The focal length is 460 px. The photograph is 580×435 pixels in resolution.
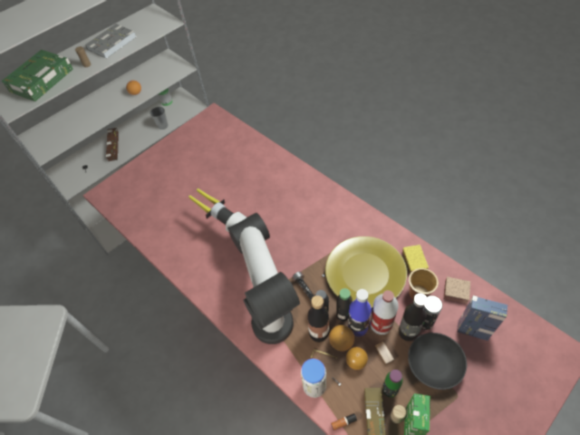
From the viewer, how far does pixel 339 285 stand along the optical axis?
4.867 feet

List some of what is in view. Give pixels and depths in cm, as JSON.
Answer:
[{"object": "bottle", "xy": [412, 319], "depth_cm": 125.7}, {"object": "battery", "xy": [343, 421], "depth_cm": 124.2}, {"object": "box", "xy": [417, 415], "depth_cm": 110.8}, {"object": "can", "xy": [431, 312], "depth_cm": 128.6}]

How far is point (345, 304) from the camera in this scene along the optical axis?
4.368 ft

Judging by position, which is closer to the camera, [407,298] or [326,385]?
[326,385]

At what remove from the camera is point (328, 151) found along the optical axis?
9.359ft

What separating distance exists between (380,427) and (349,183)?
5.476 feet

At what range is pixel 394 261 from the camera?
4.973 ft

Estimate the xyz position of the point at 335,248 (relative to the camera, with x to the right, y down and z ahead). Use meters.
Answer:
(0.154, 0.105, 1.547)

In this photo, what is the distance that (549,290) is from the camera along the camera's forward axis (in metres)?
2.239

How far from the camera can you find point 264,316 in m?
1.124

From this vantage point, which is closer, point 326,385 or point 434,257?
point 326,385

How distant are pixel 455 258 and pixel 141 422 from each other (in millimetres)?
1686

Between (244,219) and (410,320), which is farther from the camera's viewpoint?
(244,219)

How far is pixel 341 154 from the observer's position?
283.3 cm

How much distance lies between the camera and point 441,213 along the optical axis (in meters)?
2.536

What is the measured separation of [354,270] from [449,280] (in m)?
0.298

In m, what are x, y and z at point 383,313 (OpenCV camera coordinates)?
(0.260, 0.265, 1.277)

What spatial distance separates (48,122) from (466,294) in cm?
188.7
